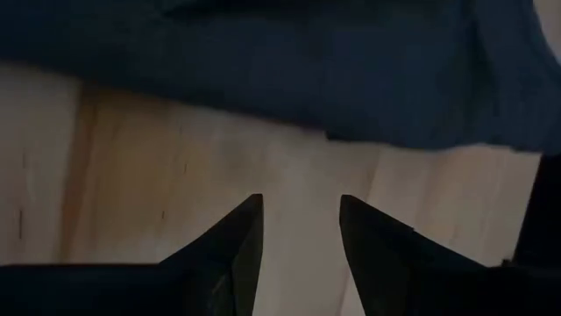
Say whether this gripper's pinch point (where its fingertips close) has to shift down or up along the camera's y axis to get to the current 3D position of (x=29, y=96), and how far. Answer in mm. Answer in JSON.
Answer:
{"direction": "up", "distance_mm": 39}

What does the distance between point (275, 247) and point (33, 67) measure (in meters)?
0.11

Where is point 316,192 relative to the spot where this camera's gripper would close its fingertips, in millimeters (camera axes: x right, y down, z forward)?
(7, -3, 31)

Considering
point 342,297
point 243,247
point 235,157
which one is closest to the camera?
point 243,247

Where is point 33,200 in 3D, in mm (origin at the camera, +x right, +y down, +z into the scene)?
(-78, 12, 88)

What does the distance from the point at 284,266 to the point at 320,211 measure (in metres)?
0.03

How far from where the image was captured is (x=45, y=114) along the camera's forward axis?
88mm

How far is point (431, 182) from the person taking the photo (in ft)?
0.60

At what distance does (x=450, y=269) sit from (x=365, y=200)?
0.339 ft

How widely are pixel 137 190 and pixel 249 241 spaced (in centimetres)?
5.2

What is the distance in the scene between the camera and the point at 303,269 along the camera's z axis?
0.473 ft

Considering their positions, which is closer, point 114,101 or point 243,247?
point 243,247

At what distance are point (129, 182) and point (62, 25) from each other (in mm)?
53

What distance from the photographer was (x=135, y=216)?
102mm

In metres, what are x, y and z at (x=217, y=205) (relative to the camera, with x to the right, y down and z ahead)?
(-0.027, 0.019, 0.117)

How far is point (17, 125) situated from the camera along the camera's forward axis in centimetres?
8.5

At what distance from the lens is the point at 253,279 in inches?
3.31

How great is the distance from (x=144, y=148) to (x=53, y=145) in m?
0.03

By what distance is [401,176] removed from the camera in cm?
17.1

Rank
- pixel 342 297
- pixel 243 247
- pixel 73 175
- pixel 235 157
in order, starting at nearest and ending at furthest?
1. pixel 243 247
2. pixel 73 175
3. pixel 235 157
4. pixel 342 297

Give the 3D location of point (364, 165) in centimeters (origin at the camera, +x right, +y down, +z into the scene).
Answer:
(4.4, 0.3, 15.4)

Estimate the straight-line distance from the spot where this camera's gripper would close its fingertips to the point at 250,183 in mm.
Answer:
29

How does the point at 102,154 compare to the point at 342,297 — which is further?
the point at 342,297

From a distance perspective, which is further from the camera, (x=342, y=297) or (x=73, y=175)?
(x=342, y=297)

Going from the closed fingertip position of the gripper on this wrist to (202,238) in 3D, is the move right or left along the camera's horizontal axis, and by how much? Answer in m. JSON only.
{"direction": "left", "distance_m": 0.030}

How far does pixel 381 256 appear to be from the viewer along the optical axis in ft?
0.24

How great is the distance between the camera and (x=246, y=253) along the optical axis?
7.2cm
